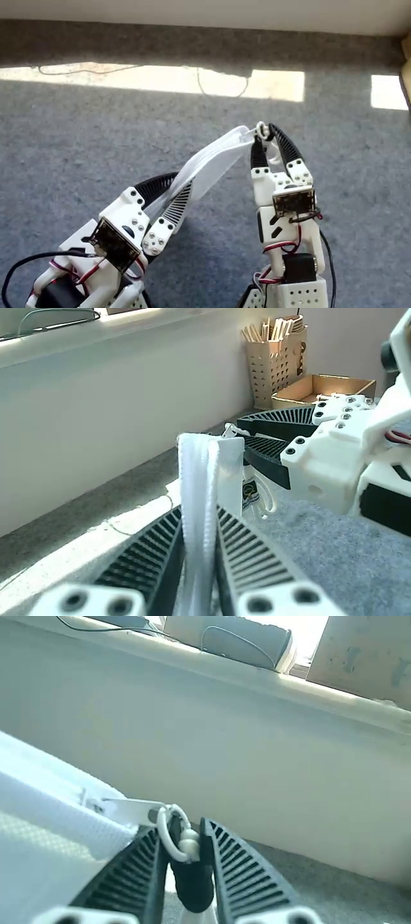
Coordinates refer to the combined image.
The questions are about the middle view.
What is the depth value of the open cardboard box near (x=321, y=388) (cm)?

approximately 72.9 centimetres

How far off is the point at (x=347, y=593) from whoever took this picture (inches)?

approximately 11.4 inches

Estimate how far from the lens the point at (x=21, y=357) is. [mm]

approximately 396 millimetres

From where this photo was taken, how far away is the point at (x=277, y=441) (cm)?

approximately 23.2 centimetres

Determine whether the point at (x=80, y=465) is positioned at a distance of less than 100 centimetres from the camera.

yes

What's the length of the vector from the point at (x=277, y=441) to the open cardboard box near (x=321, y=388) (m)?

approximately 0.574 metres

